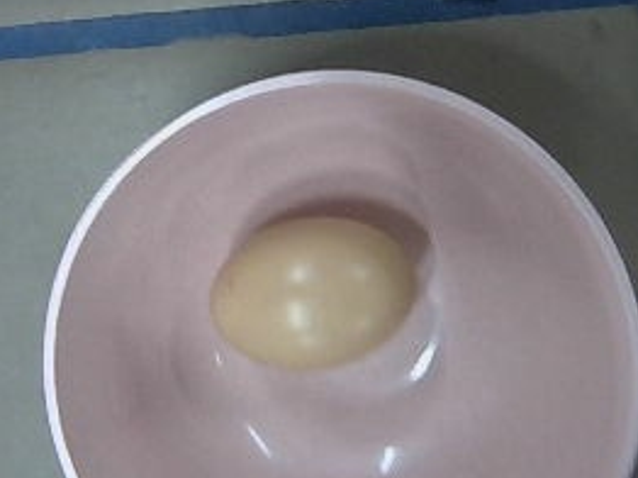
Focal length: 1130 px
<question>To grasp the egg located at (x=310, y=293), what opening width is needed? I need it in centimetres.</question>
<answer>I'd say 5.8 cm.</answer>
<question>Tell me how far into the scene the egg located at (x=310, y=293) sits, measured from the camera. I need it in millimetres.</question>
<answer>309 mm.</answer>
